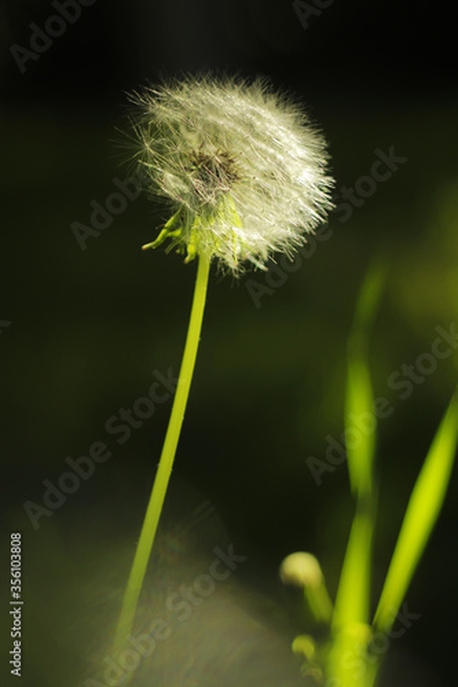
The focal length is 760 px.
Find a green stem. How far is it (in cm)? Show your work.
Pixel: (164, 462)
Edges: (117, 651), (208, 261)
Span in the image = sqrt((208 - 117)^2 + (651 - 261)^2) = 400 px
Physical span ≈ 8.6 cm
Depth = focal length * physical span / span in the image = 760 * 8.6 / 400 = 16.3 cm
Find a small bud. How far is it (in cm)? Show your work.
Pixel: (308, 583)
Edges: (290, 554), (329, 620)
Span in the image = sqrt((329 - 290)^2 + (620 - 554)^2) = 77 px
Physical span ≈ 1.7 cm
Depth = focal length * physical span / span in the image = 760 * 1.7 / 77 = 16.8 cm
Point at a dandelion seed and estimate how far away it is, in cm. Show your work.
Pixel: (231, 168)
Edges: (145, 89), (306, 237)
Span in the image = sqrt((306 - 145)^2 + (237 - 89)^2) = 219 px
Physical span ≈ 4.7 cm
Depth = focal length * physical span / span in the image = 760 * 4.7 / 219 = 16.3 cm
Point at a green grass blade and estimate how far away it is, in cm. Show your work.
Pixel: (361, 459)
Edges: (352, 621), (374, 264)
Span in the image = sqrt((374 - 352)^2 + (621 - 264)^2) = 358 px
Physical span ≈ 9.2 cm
Depth = focal length * physical span / span in the image = 760 * 9.2 / 358 = 19.5 cm
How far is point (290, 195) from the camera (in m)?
0.167
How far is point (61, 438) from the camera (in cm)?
18.8
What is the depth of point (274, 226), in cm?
16.7
